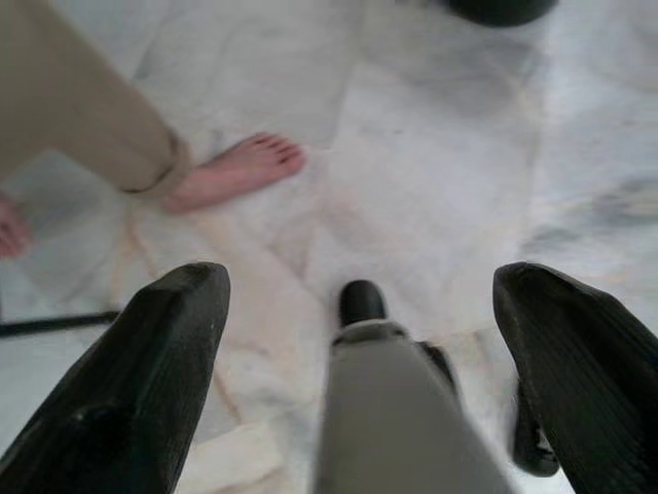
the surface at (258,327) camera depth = 25.5 in
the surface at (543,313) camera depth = 3.1 in
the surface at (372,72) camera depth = 27.3 in
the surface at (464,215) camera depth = 25.5 in
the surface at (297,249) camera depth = 25.9 in
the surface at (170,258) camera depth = 26.8 in
